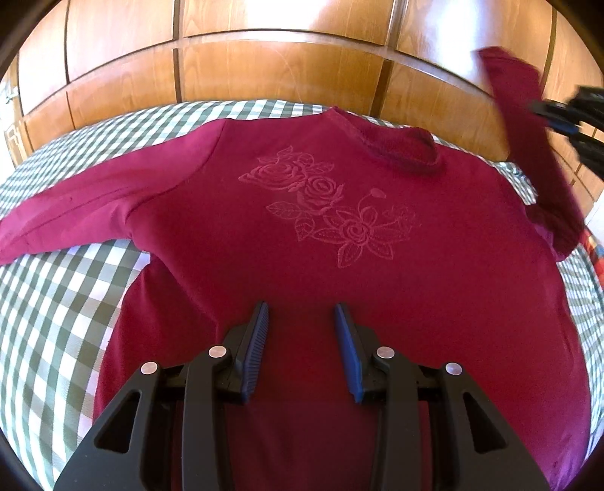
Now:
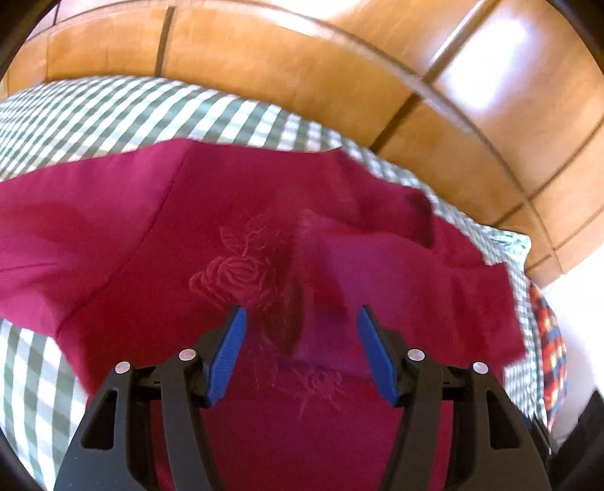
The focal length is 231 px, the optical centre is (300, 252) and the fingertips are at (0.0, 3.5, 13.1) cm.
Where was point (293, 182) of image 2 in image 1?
[307, 130]
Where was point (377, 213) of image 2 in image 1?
[382, 141]
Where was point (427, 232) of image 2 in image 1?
[433, 153]
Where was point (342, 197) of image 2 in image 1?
[349, 134]
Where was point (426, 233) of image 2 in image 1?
[432, 154]
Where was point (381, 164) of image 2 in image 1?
[379, 121]
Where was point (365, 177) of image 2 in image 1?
[364, 121]
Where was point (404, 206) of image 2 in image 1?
[406, 138]
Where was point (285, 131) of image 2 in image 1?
[294, 110]
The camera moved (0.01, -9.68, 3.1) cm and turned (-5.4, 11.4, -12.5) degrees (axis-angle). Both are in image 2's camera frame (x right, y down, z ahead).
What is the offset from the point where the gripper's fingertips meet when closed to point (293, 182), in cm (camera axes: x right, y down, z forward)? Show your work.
In image 1: (307, 130)
Lens distortion: too large to triangulate
Estimated depth ≈ 18.0 cm
Right of the camera ≈ -0.5 cm
Down from the camera ≈ -5.6 cm
From the fingertips = (right, down, depth) - fingertips = (-0.5, -5.6, 18.0) - (0.0, 3.5, 13.1) = (-0.5, -9.1, 4.9) cm
Between the fingers? no
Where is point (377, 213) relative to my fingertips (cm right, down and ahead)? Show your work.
In image 1: (382, 141)
Lens distortion: too large to triangulate
Estimated depth ≈ 20.8 cm
Right of the camera ≈ 7.3 cm
Down from the camera ≈ -3.7 cm
From the fingertips = (right, down, depth) - fingertips = (7.3, -3.7, 20.8) - (0.0, 3.5, 13.1) = (7.3, -7.2, 7.7) cm
Between the fingers? no
